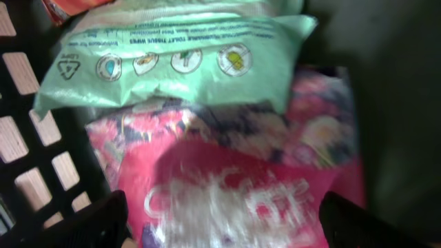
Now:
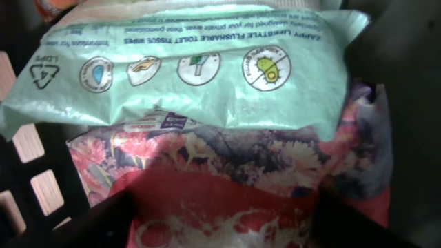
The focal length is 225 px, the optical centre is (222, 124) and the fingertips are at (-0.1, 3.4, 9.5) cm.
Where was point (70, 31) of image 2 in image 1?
[87, 34]
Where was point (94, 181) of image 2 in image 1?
[109, 156]
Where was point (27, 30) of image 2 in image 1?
[40, 32]
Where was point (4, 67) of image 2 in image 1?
[25, 65]
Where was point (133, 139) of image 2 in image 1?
[140, 117]
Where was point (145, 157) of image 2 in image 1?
[150, 131]
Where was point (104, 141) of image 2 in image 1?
[116, 121]
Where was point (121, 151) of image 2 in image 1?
[130, 128]
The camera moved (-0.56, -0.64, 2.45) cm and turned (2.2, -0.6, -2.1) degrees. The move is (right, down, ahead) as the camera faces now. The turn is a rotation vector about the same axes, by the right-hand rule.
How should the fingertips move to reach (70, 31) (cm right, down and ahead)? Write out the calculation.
In image 1: (87, 34)
Lens distortion: small
Without the rotation = (87, 34) rotated by (-2.2, 0.6, 2.1) degrees = (95, 40)
Disparity in x = 95 - 70 = 25 px
Pixels from centre = 95 - 222 = -127 px
Depth = (focal length × move right - pixels from centre × move ahead) / disparity = (225 × (-0.56) - (-127) × 2.45) / 25 = (-126 - (-311.15)) / 25 = 185.15 / 25 = 7.4 cm
Right of the camera = (x - centre x) × depth / focal length = (70 - 222) × 7.4 / 225 = -5.0 cm
Down from the camera = (y - centre y) × depth / focal length = (31 - 124) × 7.4 / 225 = -3.1 cm
Offset = (right, down, depth) - fingertips = (-5.0, -3.1, 7.4) - (-0.1, 3.4, 9.5) = (-4.9, -6.5, -2.1) cm
If I closed now, would that point be between the fingertips? no
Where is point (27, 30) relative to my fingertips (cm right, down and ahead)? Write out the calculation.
In image 1: (40, 32)
Lens distortion: small
Without the rotation = (40, 32) rotated by (-2.2, 0.6, 2.1) degrees = (50, 36)
Disparity in x = 50 - 27 = 23 px
Pixels from centre = 50 - 222 = -172 px
Depth = (focal length × move right - pixels from centre × move ahead) / disparity = (225 × (-0.56) - (-172) × 2.45) / 23 = (-126 - (-421.4)) / 23 = 295.4 / 23 = 12.8 cm
Right of the camera ≈ -11.3 cm
Down from the camera ≈ -5.4 cm
Offset = (right, down, depth) - fingertips = (-11.3, -5.4, 12.8) - (-0.1, 3.4, 9.5) = (-11.2, -8.8, 3.3) cm
If I closed now, would that point be between the fingertips? no
